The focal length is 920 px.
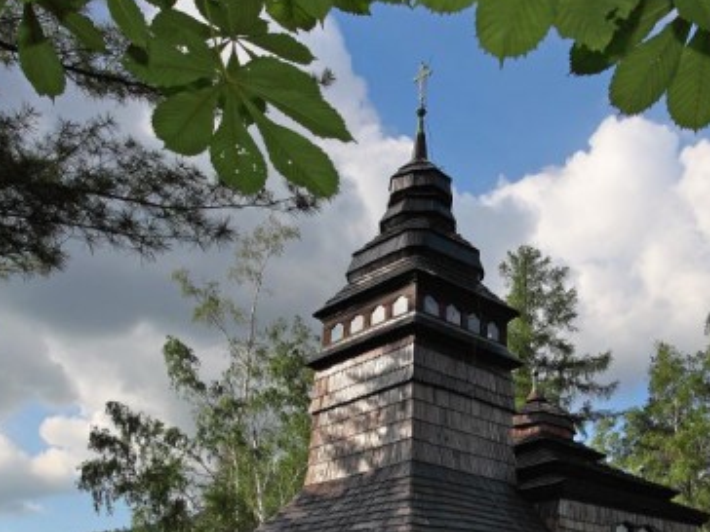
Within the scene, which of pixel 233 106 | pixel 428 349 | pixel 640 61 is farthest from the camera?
pixel 428 349

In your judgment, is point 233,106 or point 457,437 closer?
point 233,106

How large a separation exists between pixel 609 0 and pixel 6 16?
5.59 metres

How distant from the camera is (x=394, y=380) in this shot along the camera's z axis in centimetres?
1916

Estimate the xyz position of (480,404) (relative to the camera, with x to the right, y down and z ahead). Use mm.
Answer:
(2811, 3090, 20224)

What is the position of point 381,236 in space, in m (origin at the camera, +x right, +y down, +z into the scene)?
(0.65, -0.66, 21.89)

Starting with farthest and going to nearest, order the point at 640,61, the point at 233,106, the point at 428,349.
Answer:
1. the point at 428,349
2. the point at 233,106
3. the point at 640,61

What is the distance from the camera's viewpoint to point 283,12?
78.0 inches

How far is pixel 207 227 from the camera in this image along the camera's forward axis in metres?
7.47

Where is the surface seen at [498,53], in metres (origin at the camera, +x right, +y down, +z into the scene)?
(0.19, -0.28, 1.25)

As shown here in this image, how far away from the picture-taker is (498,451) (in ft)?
67.1

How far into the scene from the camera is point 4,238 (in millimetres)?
7224

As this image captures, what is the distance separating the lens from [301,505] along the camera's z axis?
19510mm

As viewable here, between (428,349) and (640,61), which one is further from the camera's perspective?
(428,349)

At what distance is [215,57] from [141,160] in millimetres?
5678

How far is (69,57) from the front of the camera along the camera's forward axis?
6.44 meters

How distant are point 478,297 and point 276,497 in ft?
34.9

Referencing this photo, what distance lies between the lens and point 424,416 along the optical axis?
18818 millimetres

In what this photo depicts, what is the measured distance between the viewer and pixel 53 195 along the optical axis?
23.1 feet

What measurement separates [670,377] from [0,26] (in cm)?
3467

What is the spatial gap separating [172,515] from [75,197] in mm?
20701

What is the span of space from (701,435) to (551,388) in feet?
19.7
